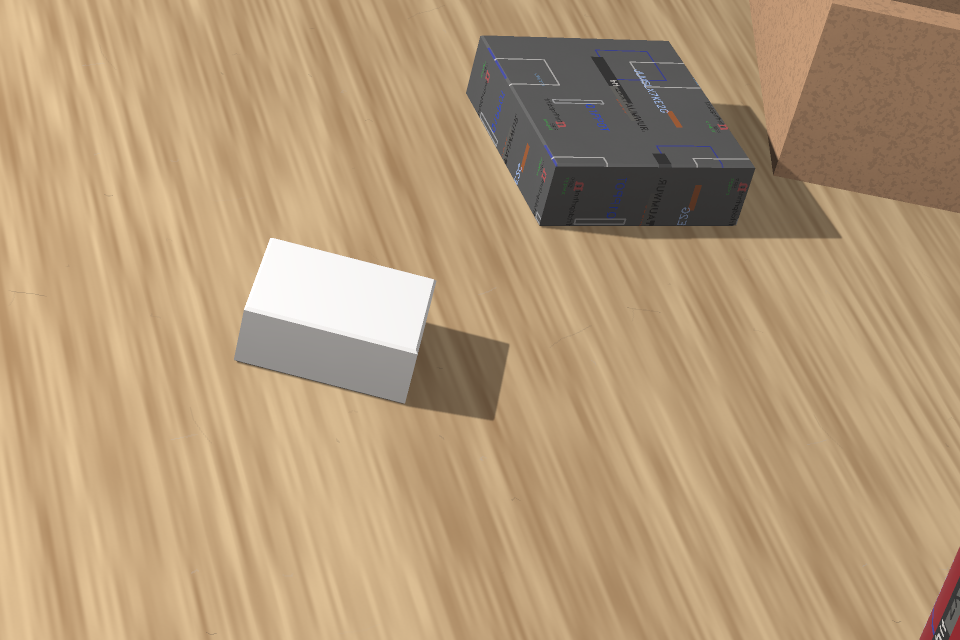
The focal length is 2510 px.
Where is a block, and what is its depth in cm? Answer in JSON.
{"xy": [335, 320], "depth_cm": 77.2}
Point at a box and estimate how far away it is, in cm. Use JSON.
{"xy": [607, 132], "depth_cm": 89.0}
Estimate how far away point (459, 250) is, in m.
0.86
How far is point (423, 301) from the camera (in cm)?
79.1
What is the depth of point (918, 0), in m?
1.09
